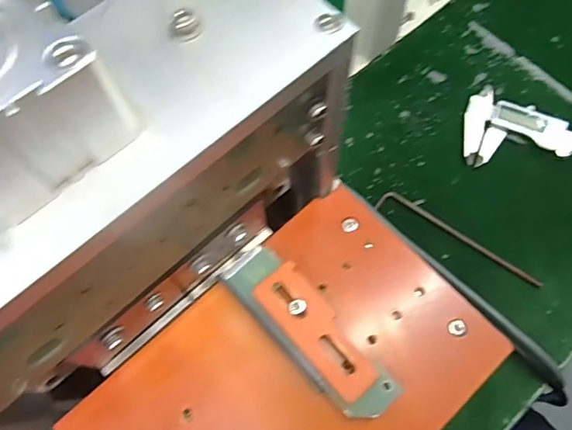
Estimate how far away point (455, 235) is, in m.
0.400
